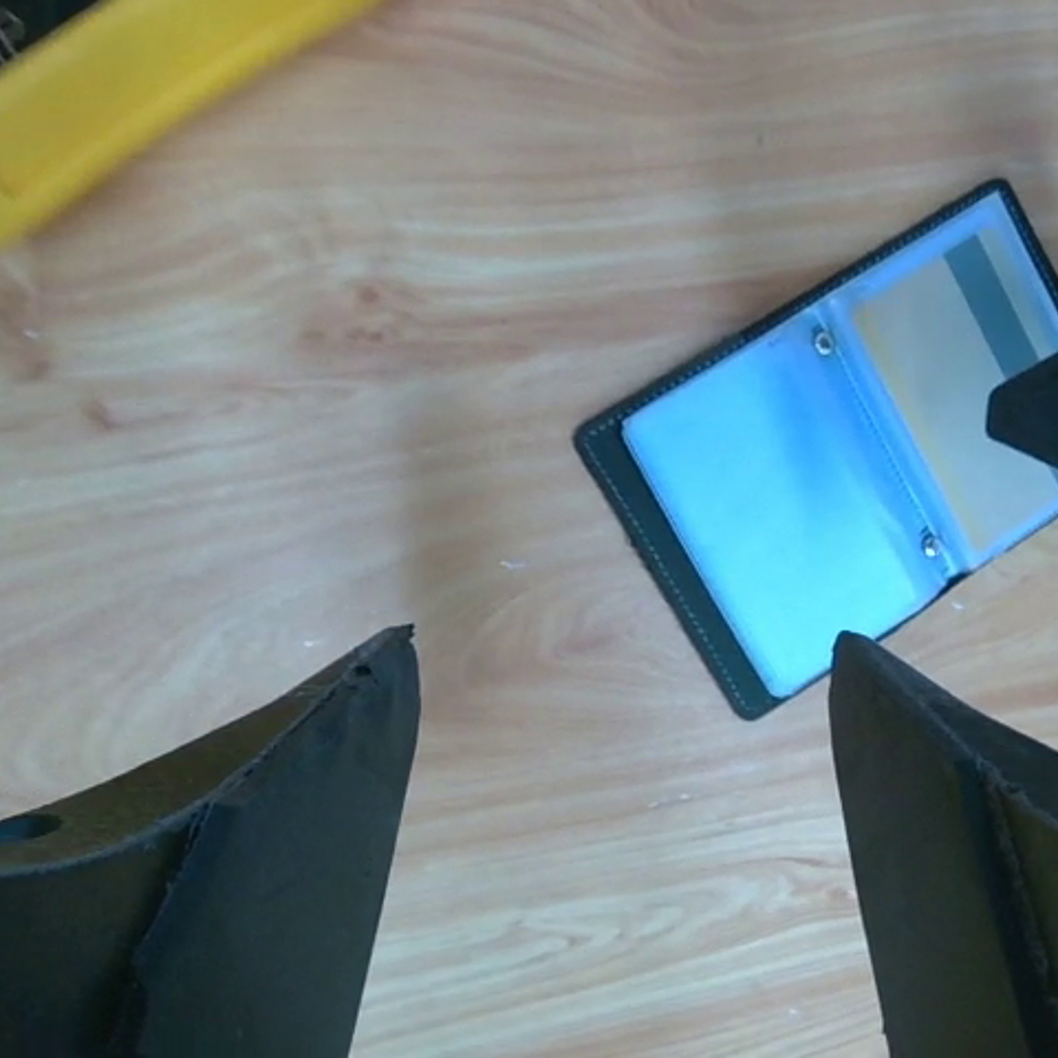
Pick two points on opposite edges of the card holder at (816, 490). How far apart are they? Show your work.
Physical span ≈ 9.9 cm
Opposite edges: (820, 285), (986, 560)
Span in the image = √((986 - 820)² + (560 - 285)²) = 321 px
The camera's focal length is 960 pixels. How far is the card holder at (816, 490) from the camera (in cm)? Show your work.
Depth = focal length × physical span / span in the image = 960 × 9.9 / 321 = 29.6 cm
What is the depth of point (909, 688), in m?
0.12
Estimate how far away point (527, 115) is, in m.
0.27
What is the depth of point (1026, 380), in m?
0.21
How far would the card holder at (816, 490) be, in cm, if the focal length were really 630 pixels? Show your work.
Depth = focal length × physical span / span in the image = 630 × 9.9 / 321 = 19.4 cm
